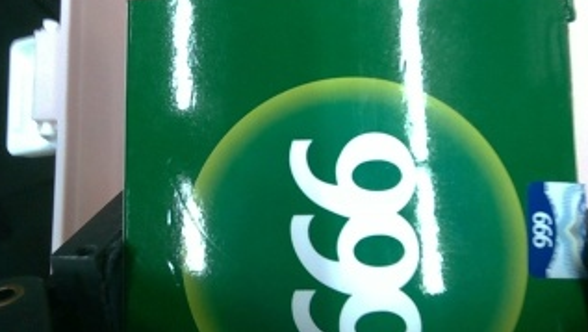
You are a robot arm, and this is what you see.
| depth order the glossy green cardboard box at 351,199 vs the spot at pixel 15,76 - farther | The spot at pixel 15,76. |
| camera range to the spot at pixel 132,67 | 7 cm. |
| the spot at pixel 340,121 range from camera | 7 cm. |
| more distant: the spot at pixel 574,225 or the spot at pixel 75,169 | The spot at pixel 75,169. |
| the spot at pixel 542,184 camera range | 7 cm. |
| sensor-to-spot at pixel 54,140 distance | 14 cm. |
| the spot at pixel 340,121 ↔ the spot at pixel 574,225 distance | 4 cm. |
